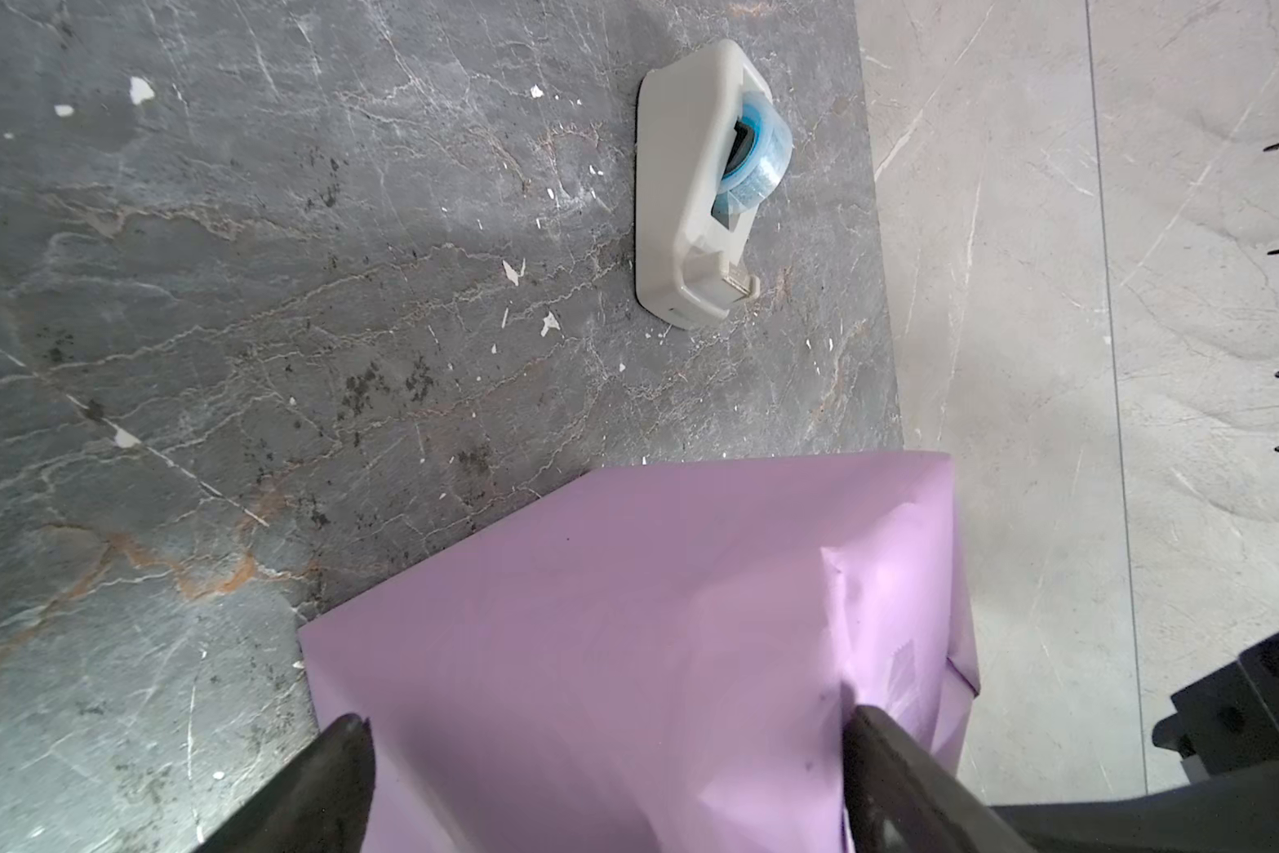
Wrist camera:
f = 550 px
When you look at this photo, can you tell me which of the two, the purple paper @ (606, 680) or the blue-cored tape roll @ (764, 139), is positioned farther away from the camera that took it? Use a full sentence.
Comparing how far the purple paper @ (606, 680) and the blue-cored tape roll @ (764, 139) are from the camera, the farther is the blue-cored tape roll.
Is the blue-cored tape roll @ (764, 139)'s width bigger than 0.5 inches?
yes
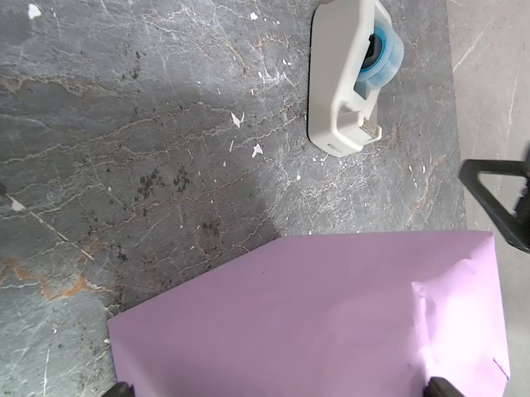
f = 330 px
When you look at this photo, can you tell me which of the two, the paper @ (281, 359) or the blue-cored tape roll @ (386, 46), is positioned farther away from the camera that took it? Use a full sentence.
Comparing how far the paper @ (281, 359) and the blue-cored tape roll @ (386, 46) are from the camera, the farther is the blue-cored tape roll.
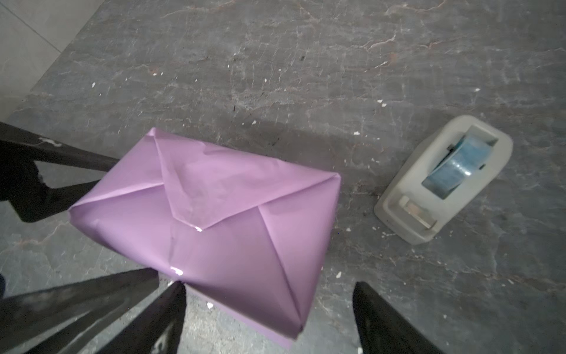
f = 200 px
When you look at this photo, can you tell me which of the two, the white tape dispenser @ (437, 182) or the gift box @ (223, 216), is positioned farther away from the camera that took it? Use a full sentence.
Comparing how far the white tape dispenser @ (437, 182) and the gift box @ (223, 216) are from the camera, the farther is the white tape dispenser.
